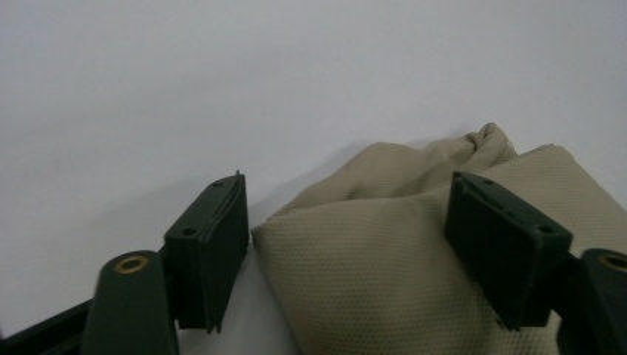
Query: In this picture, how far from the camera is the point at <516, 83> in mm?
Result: About 188 millimetres.
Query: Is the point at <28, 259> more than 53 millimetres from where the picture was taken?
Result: Yes
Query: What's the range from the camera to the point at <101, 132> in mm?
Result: Maybe 117 millimetres.
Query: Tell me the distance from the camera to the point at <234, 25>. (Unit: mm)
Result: It's 157 millimetres away.
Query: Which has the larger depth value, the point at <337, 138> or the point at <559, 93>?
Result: The farther one is the point at <559, 93>.
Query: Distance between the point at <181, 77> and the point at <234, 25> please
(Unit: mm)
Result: Roughly 42 millimetres in a straight line.
